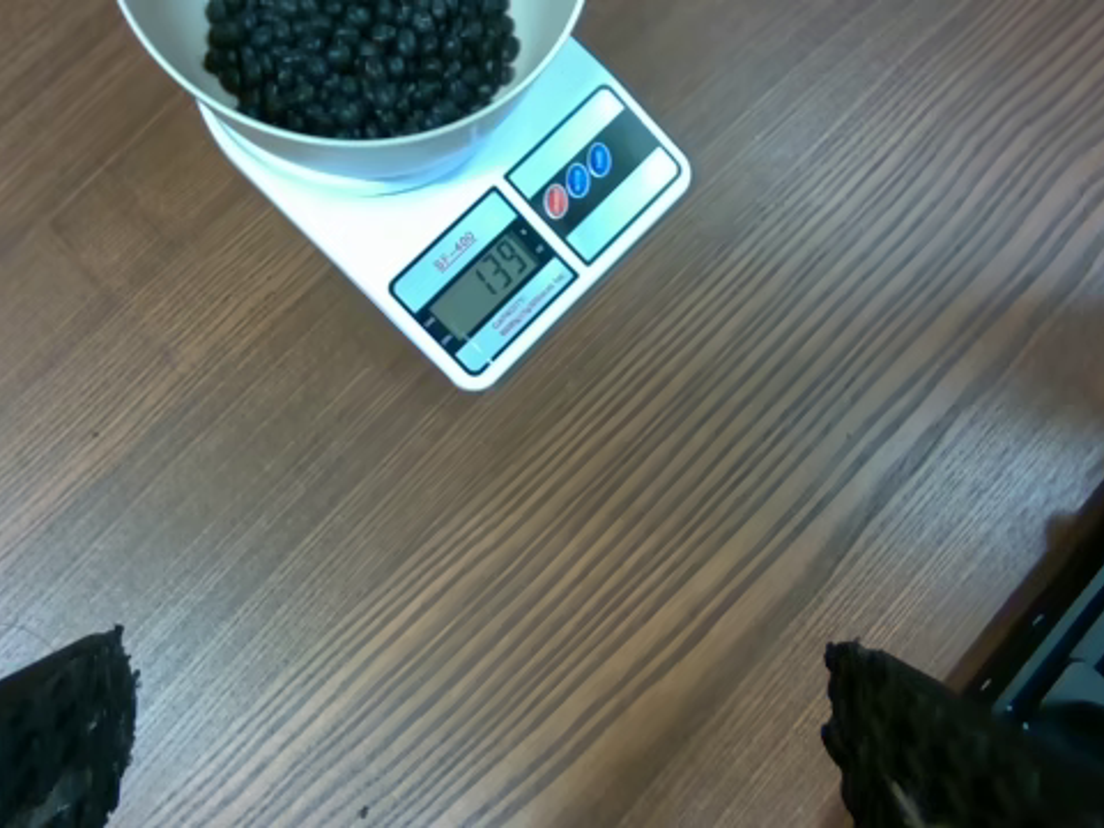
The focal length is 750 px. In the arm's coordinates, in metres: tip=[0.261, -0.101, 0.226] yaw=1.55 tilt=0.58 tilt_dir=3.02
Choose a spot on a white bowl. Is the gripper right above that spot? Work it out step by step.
White bowl: at (159, 35)
Where the gripper would land: (461, 556)
Error right in the picture: about -0.108 m
Error up in the picture: about 0.183 m
Picture right, in the arm's axes = (cos(yaw), sin(yaw)) = (cos(1.55), sin(1.55)) = (0.021, 1.000)
Picture up, in the arm's axes = (-sin(yaw), cos(yaw)) = (-1.000, 0.021)
Move = error right * picture right + error up * picture up = -0.108 * (0.021, 1.000) + 0.183 * (-1.000, 0.021) = (-0.185, -0.104) m
Goal = tip + move = (0.261, -0.101) + (-0.185, -0.104) = (0.076, -0.205) m
Distance to move = sqrt((-0.185)^2 + (-0.104)^2) = 0.212 m
Lined up (within 0.02 m)? 0.212 >= 0.02, so no
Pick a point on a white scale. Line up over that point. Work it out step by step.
White scale: at (477, 251)
Where the gripper would land: (461, 556)
Error right in the picture: about 0.005 m
Error up in the picture: about 0.133 m
Picture right, in the arm's axes = (cos(yaw), sin(yaw)) = (cos(1.55), sin(1.55)) = (0.021, 1.000)
Picture up, in the arm's axes = (-sin(yaw), cos(yaw)) = (-1.000, 0.021)
Move = error right * picture right + error up * picture up = 0.005 * (0.021, 1.000) + 0.133 * (-1.000, 0.021) = (-0.133, 0.008) m
Goal = tip + move = (0.261, -0.101) + (-0.133, 0.008) = (0.128, -0.093) m
Distance to move = sqrt((-0.133)^2 + 0.008^2) = 0.133 m
Lined up before moving (within 0.02 m)? 0.133 >= 0.02, so no
